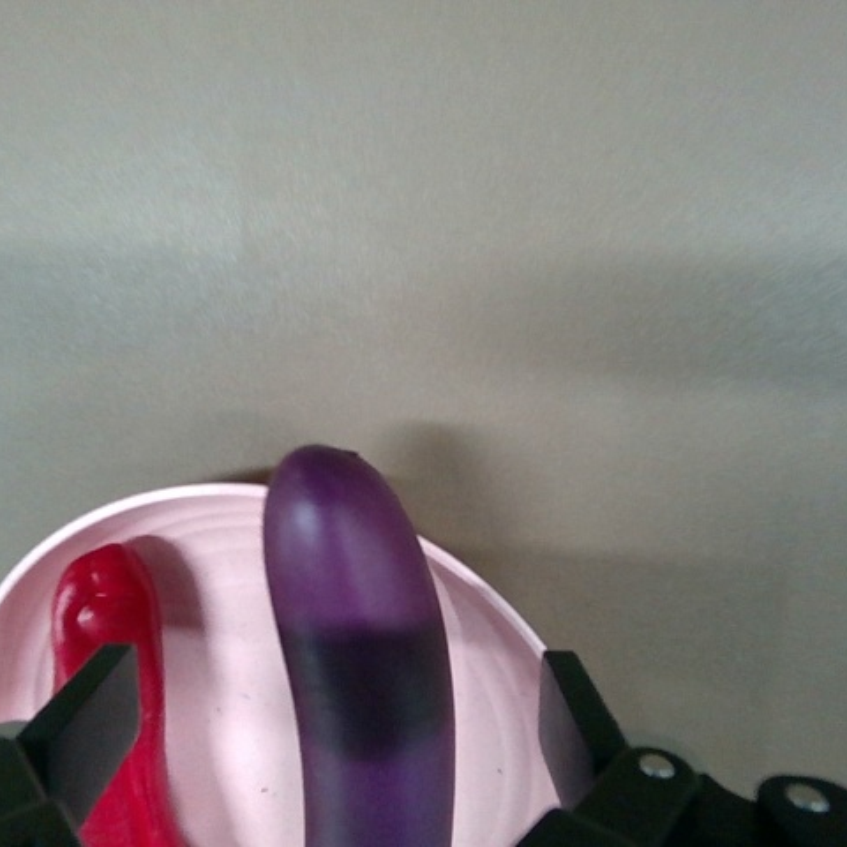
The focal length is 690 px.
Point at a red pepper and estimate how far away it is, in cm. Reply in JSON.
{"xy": [113, 618], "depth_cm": 18.8}
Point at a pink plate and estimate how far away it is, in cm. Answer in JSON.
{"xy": [230, 704], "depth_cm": 21.8}
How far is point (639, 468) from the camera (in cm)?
18.6
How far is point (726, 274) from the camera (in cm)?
17.2
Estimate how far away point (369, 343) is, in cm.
19.1
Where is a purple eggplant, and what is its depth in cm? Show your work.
Pixel: (362, 652)
Opposite edges: (284, 659), (445, 636)
Size in the image = √((445 - 284)² + (659 - 636)²) = 163 px
True size ≈ 3.6 cm
Distance from the camera = focal length × true size / size in the image = 690 × 3.6 / 163 = 15.2 cm
